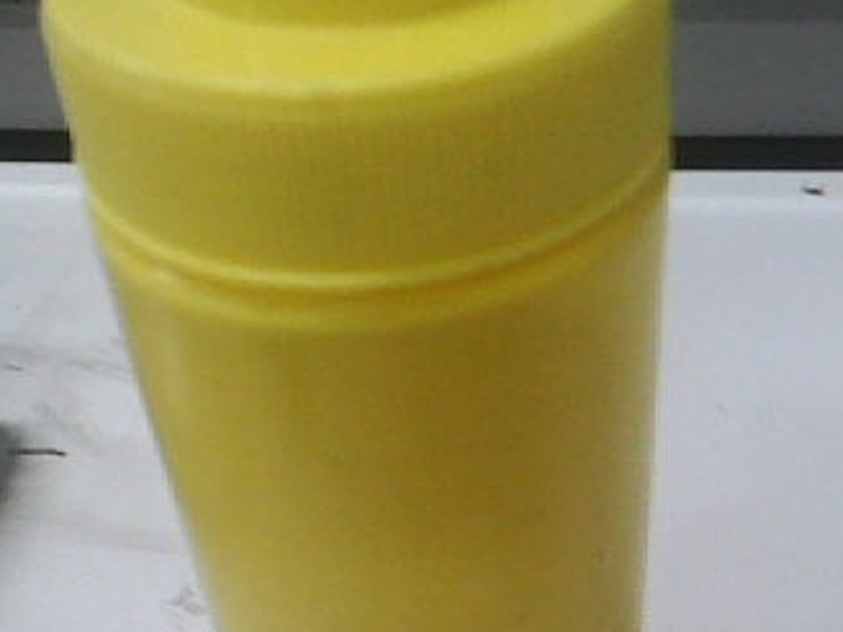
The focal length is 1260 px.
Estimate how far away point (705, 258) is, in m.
0.351
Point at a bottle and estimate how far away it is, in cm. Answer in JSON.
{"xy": [363, 78], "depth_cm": 10.4}
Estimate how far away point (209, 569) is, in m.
0.155
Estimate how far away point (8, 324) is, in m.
0.352
